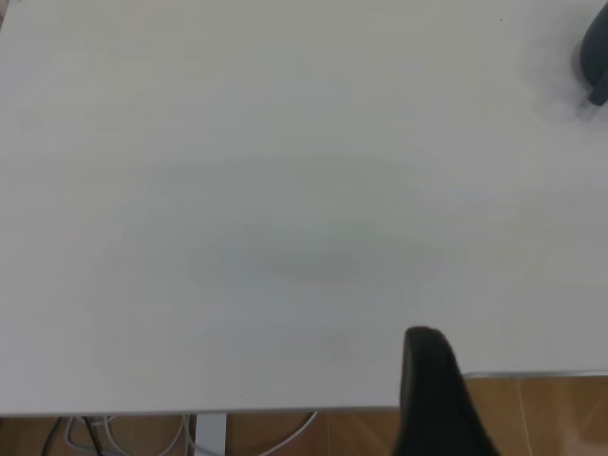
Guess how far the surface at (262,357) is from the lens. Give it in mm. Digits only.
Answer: 437
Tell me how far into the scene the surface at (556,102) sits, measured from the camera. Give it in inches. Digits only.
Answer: 21
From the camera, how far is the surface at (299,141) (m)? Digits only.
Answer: 0.52
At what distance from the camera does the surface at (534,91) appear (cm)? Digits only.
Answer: 54
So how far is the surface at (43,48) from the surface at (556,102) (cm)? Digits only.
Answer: 48
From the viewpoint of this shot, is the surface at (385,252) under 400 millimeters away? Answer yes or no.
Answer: No
